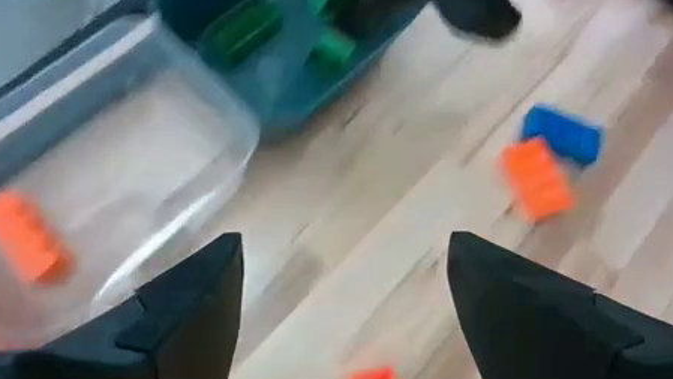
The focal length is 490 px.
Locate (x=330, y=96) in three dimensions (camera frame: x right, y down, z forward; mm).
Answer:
(-6, -74, 383)

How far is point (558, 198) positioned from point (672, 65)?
0.762 ft

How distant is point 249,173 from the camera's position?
1.307 feet

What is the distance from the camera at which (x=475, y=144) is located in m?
0.45

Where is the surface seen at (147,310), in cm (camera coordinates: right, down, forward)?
(-2.7, 1.7, 6.8)

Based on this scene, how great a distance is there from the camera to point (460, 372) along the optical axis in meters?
0.38

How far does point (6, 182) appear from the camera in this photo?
353mm

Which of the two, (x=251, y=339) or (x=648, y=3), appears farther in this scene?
(x=648, y=3)

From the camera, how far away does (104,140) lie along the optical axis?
0.38 meters

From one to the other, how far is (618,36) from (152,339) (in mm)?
584

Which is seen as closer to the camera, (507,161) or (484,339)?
(484,339)

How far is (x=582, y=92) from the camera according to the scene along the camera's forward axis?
487 mm

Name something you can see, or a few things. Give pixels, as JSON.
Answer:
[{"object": "clear bin", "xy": [116, 155]}]

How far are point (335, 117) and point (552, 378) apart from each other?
369 mm

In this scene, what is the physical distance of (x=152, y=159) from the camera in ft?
1.27

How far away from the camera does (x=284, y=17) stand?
446mm

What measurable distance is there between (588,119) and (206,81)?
361 mm
